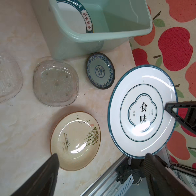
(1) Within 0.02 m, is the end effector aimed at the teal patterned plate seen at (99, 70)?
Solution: No.
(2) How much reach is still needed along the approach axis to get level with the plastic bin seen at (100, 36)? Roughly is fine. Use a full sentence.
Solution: Measured along the approach axis, the fingertips are short of the plastic bin seen at (100, 36) by 23 cm.
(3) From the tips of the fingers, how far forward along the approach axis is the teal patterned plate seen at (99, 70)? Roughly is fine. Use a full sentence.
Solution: The forward distance from the fingertips along the gripper's pointing direction to the teal patterned plate seen at (99, 70) is 42 cm.
